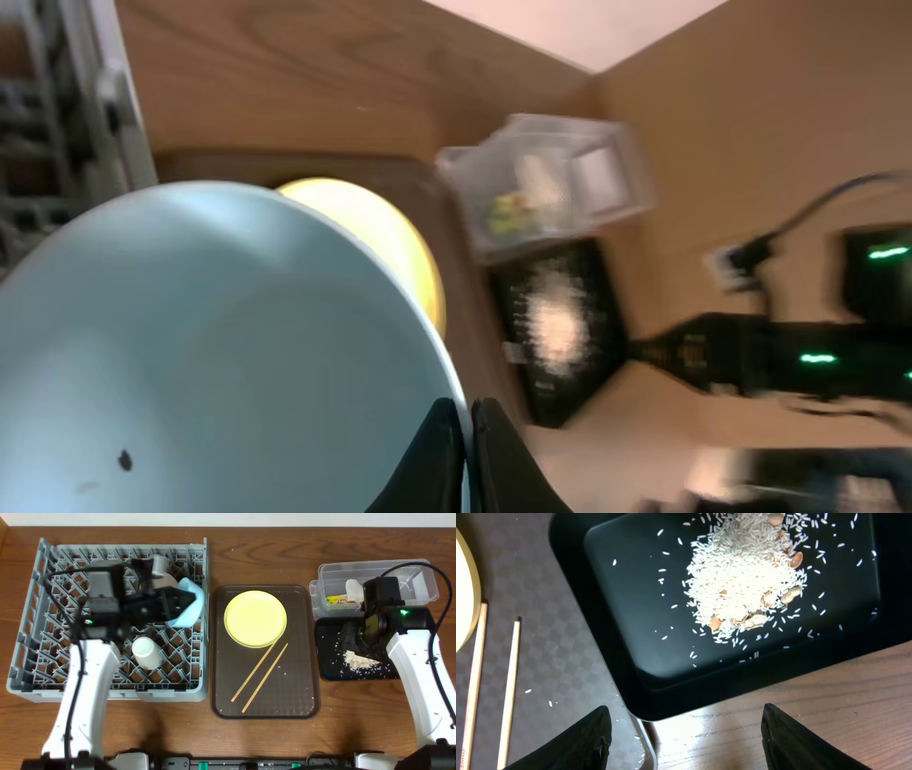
the black tray located at 634,656 sideways distance from gripper: 4.8 centimeters left
the chopsticks located at 509,690 forward distance from tips along the tool axis: 12.3 centimeters
the chopsticks located at 509,690 sideways distance from gripper: 18.2 centimeters left
remaining end effector advance to the black tray located at 634,656: 13.3 centimeters
